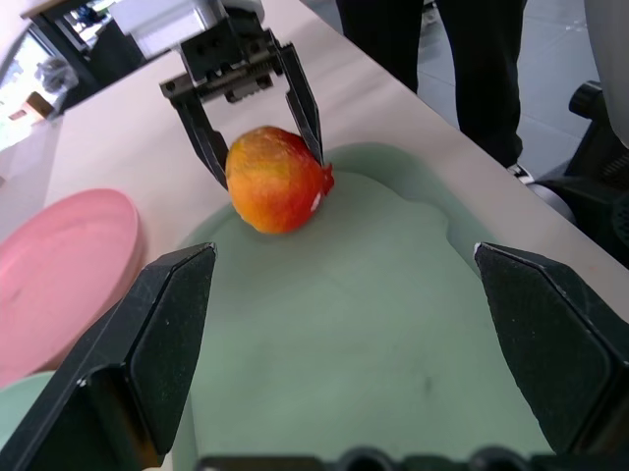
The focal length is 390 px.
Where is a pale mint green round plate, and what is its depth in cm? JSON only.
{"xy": [18, 396], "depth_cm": 24.8}
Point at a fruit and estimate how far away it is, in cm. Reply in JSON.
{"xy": [278, 185], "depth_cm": 23.2}
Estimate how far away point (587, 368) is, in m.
0.063
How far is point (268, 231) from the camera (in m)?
0.253
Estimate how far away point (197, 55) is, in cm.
22.0
